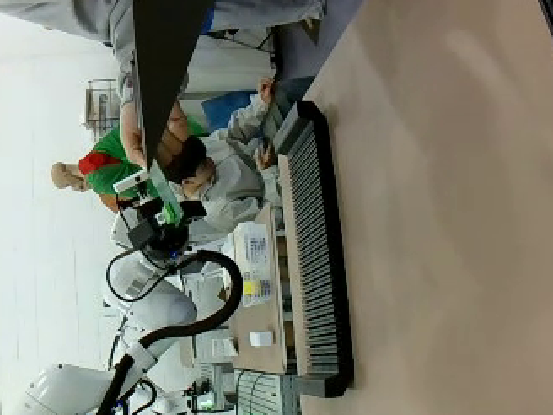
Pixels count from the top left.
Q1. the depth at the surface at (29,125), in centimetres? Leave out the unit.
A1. 542.4

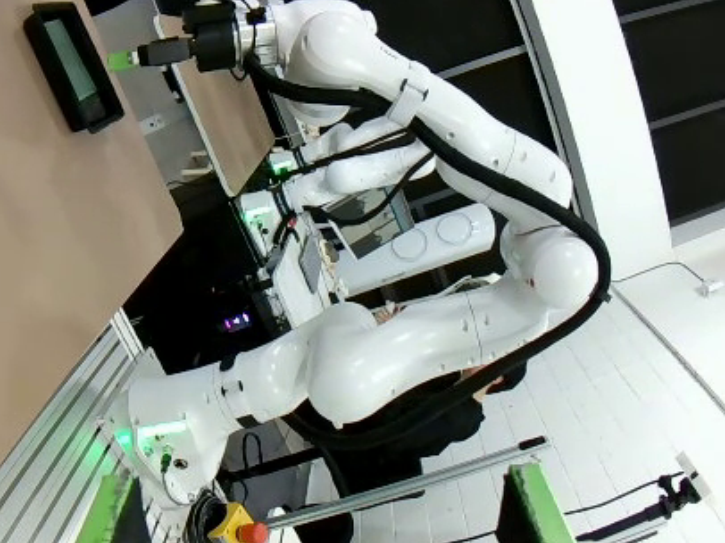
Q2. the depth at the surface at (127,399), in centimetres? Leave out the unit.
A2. 91.1

